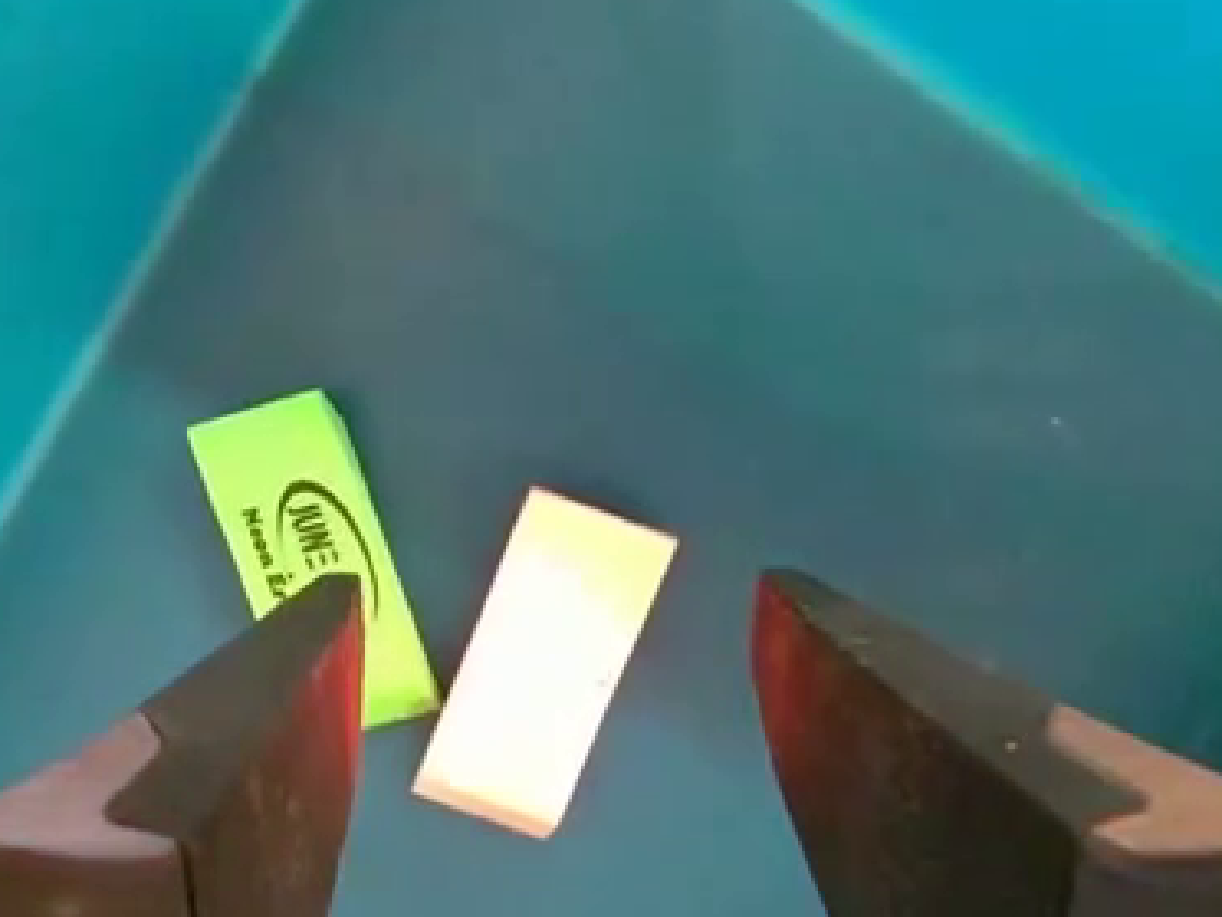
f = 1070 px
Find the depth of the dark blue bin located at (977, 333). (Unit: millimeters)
140 millimeters.
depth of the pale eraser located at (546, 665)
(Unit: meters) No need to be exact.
0.15 meters.
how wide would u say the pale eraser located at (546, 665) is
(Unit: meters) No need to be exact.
0.02 meters.
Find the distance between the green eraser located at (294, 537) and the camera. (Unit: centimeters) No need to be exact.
14 centimeters.
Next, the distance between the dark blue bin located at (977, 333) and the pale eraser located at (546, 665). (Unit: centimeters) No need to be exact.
7 centimeters.
